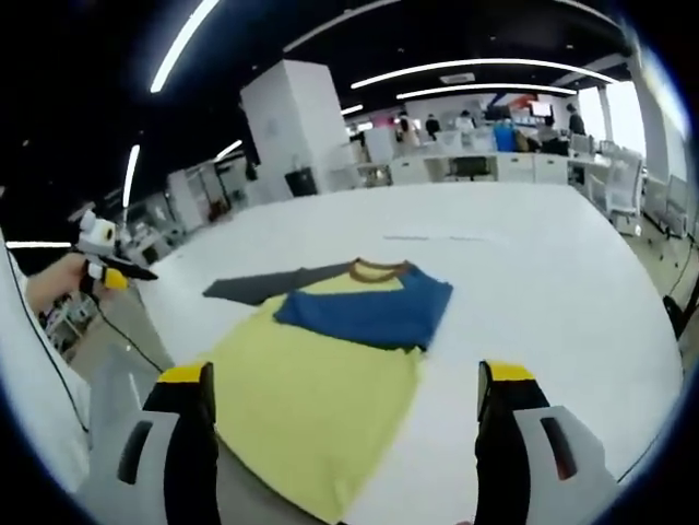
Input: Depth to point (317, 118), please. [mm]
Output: ~2780 millimetres
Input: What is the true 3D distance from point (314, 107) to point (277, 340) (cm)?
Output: ~329.7 centimetres
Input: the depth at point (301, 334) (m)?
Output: ~0.376 metres
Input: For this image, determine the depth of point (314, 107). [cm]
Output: ~270.5 centimetres
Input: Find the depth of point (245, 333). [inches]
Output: ~16.2 inches
